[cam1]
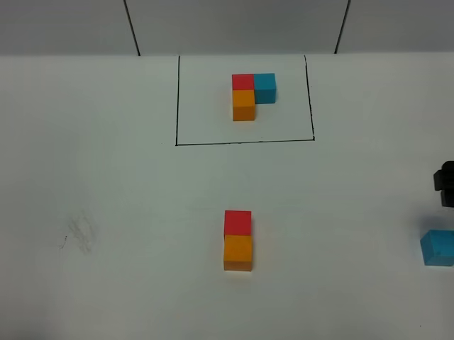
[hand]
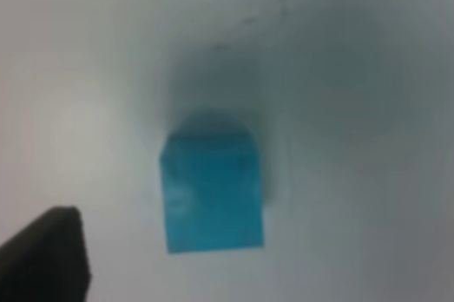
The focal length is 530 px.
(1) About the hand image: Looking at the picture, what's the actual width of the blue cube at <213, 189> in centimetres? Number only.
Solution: 3.9
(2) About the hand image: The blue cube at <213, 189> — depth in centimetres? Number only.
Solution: 21.3
